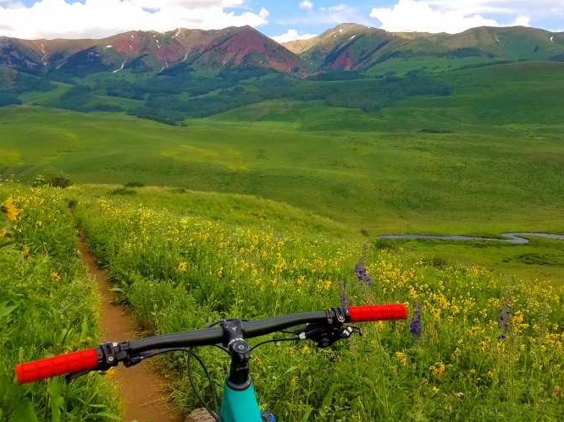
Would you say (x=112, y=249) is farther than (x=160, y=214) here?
No

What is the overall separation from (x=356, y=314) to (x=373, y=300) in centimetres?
150

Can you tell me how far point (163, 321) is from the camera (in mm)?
5780

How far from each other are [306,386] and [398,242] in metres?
51.3

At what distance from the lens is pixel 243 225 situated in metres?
28.1

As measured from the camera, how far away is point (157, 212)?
15.0m

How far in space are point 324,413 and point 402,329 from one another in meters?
2.25

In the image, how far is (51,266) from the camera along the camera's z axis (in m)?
7.04

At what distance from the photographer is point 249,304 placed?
21.3 feet

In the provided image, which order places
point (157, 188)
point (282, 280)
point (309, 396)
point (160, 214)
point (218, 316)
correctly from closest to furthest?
point (309, 396) < point (218, 316) < point (282, 280) < point (160, 214) < point (157, 188)

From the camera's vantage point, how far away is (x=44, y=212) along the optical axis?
9.39 metres

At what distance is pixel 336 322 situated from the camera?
2264 millimetres

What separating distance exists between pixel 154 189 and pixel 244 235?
2906cm

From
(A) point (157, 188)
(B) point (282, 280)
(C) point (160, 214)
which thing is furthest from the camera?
(A) point (157, 188)

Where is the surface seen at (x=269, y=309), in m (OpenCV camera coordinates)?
(-0.18, 1.45, 6.46)

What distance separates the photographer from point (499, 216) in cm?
7847

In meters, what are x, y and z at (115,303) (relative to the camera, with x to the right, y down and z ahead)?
(-2.70, 1.50, 7.25)

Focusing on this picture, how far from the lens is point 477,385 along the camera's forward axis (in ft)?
15.5

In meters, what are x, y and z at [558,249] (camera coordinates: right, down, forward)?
(33.68, 4.76, 52.79)

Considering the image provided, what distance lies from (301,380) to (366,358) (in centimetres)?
69

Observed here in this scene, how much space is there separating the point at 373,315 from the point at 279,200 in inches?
2958

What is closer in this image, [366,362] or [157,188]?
[366,362]
